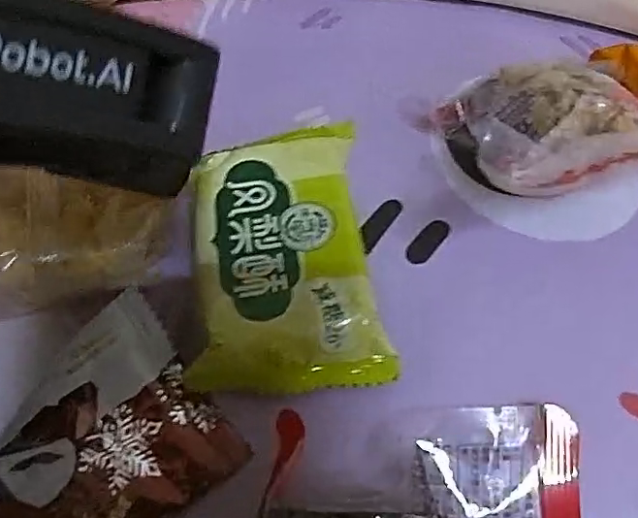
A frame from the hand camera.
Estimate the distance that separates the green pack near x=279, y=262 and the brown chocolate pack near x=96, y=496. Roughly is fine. 67 millimeters
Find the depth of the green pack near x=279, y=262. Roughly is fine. 135 millimeters
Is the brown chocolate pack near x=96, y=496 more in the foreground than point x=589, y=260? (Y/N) Y
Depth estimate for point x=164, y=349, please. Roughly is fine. 138 millimeters
